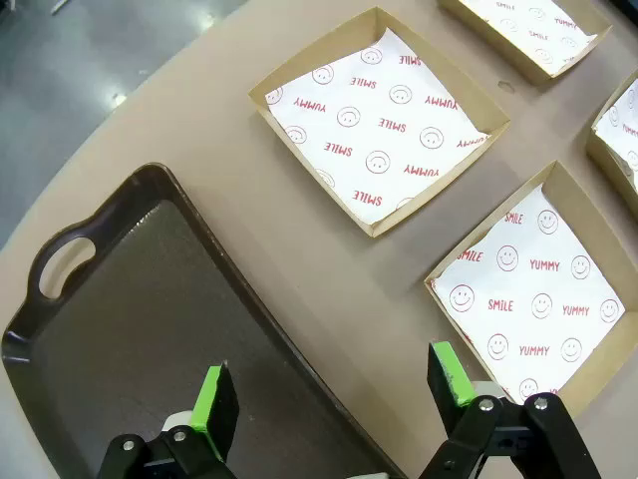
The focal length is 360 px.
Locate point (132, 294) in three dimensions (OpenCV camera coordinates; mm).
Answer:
(-152, 41, 266)

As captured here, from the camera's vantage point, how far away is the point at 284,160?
0.876 ft

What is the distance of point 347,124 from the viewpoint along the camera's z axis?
264mm

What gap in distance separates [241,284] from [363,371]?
104 mm

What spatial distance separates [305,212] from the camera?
25.8cm

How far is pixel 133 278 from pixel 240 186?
4.63 inches

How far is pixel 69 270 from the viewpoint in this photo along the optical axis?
0.281 metres

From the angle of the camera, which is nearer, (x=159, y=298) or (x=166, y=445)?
(x=166, y=445)

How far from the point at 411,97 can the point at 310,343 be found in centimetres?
20.0

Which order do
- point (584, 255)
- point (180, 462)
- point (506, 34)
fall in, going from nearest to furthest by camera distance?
point (180, 462), point (584, 255), point (506, 34)

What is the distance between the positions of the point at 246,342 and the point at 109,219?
0.526 feet

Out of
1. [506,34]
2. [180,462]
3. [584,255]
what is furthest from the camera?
[506,34]

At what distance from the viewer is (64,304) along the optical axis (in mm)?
277

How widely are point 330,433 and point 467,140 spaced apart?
23.5cm

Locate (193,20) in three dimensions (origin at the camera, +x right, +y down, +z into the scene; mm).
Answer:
(-420, -756, 1004)

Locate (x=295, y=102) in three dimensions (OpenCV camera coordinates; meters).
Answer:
(-0.018, -0.114, 0.273)

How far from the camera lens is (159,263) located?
10.47 inches

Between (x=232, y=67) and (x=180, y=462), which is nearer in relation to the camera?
(x=180, y=462)

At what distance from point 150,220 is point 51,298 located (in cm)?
14.2

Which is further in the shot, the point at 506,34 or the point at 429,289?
the point at 506,34

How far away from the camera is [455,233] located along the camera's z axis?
0.241 meters

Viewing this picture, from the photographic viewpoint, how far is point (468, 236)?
8.80 inches

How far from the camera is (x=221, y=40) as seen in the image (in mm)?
298
